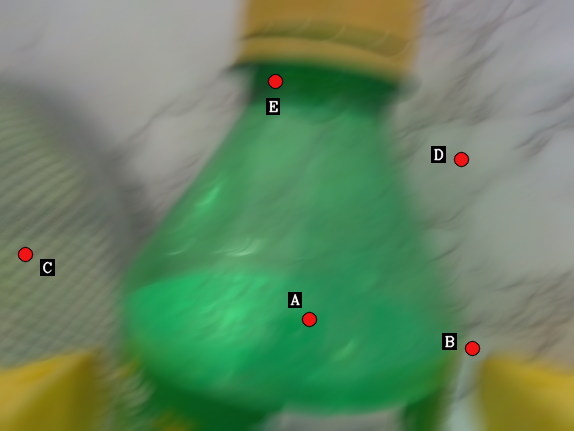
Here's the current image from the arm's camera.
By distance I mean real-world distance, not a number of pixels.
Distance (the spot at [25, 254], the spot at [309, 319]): 93 mm.
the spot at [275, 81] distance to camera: 71 mm.
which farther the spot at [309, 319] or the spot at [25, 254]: The spot at [25, 254].
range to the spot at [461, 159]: 96 mm.
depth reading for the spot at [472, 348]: 97 mm.
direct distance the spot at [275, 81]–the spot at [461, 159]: 48 mm.
